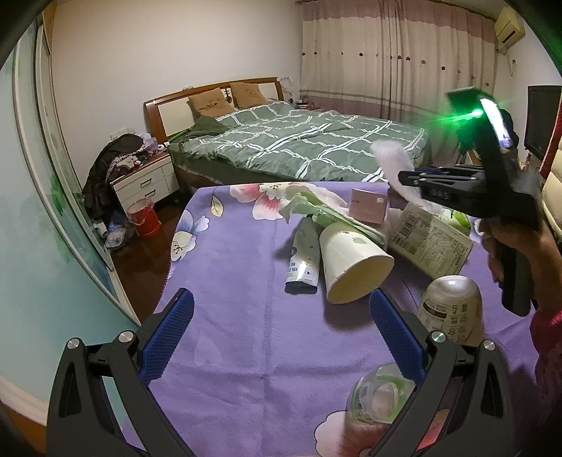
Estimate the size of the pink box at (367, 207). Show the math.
Actual size ~ 3.9 cm
Endpoints: (364, 221), (371, 191)
Size in the image = sqrt((371 - 364)**2 + (221 - 191)**2) = 31 px
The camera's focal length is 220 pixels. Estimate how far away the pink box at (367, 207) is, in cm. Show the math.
Depth = focal length * actual size / size in the image = 220 * 3.9 / 31 = 27.7 cm
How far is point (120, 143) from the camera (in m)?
1.332
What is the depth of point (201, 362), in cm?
18.7
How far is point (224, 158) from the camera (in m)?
1.185
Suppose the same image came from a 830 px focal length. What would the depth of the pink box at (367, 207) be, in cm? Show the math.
Depth = focal length * actual size / size in the image = 830 * 3.9 / 31 = 104.4 cm
